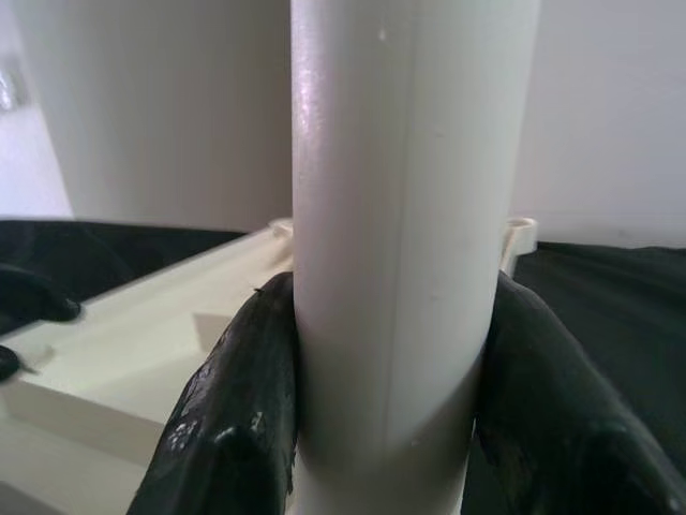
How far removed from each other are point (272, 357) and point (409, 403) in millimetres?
22

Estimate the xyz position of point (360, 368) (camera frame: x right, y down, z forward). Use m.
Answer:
(0.003, 0.018, 0.066)

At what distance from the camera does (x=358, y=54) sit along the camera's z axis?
0.188ft

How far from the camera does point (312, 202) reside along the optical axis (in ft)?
0.214

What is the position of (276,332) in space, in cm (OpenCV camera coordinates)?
(-1.1, 1.3, 6.9)

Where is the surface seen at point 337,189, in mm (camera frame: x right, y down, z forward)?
(-1, -9, 62)

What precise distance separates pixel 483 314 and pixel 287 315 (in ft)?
0.105

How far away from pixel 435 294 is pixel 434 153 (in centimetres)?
2.0

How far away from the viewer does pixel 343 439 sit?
2.78 inches

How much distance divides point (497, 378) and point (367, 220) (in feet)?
0.107

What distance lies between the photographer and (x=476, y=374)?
2.77 inches

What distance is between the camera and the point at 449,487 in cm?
7.6

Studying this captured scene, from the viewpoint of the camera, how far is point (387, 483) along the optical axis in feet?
0.234

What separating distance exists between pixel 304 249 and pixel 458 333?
2.7cm

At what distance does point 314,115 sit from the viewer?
63mm

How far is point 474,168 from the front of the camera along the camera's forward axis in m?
0.060

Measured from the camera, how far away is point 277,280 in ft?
0.271

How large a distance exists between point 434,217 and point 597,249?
547 millimetres
